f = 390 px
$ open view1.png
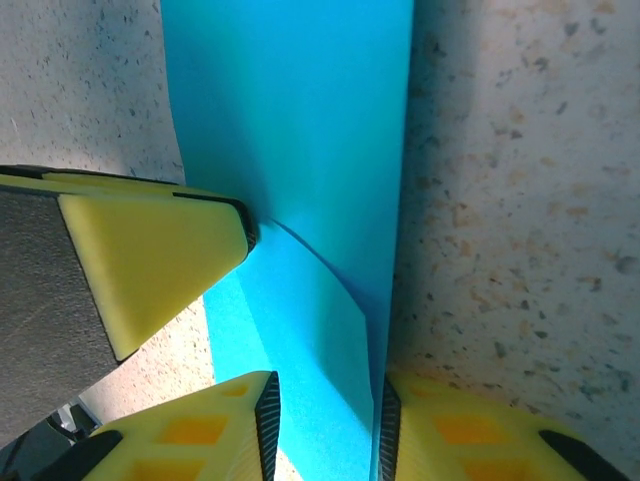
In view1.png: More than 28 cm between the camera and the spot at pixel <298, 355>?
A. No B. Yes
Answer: A
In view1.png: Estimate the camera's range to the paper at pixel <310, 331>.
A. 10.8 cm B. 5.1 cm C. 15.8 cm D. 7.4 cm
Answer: A
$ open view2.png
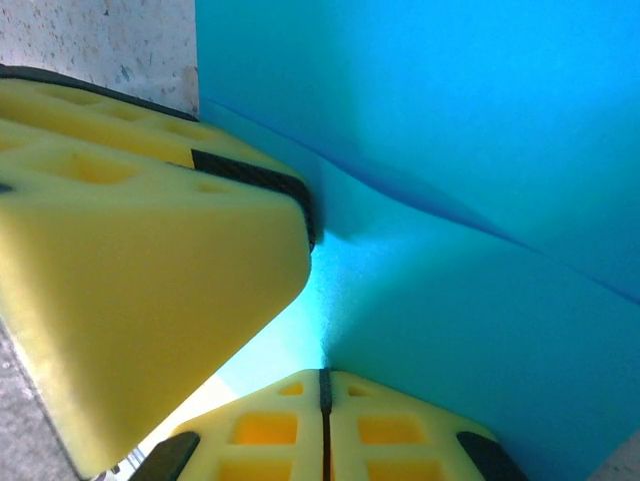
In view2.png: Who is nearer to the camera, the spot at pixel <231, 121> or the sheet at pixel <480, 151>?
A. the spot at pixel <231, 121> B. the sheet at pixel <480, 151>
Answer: B
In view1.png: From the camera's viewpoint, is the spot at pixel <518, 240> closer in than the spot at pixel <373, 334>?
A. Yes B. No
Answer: A
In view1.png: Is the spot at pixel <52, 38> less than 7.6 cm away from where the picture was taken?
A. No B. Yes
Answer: A
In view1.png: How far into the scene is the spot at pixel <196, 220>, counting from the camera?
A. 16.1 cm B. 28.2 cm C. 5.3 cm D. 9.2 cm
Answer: D
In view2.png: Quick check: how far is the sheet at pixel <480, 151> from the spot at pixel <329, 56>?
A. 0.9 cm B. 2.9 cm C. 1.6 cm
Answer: B
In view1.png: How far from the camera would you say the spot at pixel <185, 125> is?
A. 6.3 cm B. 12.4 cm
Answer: B
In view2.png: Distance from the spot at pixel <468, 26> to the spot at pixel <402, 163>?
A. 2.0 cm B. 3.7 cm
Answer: A
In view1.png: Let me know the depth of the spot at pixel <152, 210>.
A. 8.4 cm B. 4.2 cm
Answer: A
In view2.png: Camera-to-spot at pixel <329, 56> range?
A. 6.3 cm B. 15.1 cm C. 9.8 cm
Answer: A
